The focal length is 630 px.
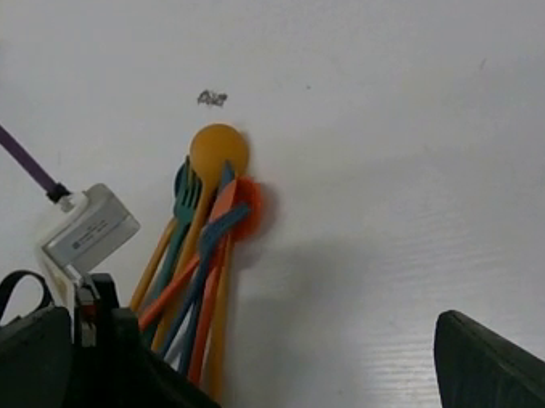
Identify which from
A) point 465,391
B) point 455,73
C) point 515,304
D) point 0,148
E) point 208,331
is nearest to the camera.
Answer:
point 465,391

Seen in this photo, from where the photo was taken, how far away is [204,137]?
44.4 cm

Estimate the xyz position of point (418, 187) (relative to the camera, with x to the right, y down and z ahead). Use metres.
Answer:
(0.087, -0.010, 0.376)

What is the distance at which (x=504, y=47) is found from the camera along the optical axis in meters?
0.372

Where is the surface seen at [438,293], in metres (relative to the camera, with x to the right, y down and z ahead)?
(0.093, 0.050, 0.351)

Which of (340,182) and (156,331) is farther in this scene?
(156,331)

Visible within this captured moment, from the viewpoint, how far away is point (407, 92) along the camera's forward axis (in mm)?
399

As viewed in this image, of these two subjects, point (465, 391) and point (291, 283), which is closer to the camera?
point (465, 391)

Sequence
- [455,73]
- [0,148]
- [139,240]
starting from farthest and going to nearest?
[0,148], [139,240], [455,73]

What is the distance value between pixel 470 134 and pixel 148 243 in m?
0.250

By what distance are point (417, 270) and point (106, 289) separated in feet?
0.575

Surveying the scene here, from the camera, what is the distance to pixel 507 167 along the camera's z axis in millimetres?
350

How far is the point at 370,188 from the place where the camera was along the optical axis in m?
0.393

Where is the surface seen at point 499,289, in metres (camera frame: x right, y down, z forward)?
(0.121, 0.046, 0.333)

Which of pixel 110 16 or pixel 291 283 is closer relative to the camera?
pixel 291 283

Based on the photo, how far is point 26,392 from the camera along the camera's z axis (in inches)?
4.78

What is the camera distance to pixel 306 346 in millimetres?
386

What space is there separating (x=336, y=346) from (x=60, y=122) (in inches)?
14.09

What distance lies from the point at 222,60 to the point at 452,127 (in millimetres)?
200

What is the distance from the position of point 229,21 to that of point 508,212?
10.75 inches

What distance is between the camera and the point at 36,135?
0.607m

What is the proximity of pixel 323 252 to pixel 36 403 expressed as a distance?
28.4 cm

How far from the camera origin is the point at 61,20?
25.15 inches
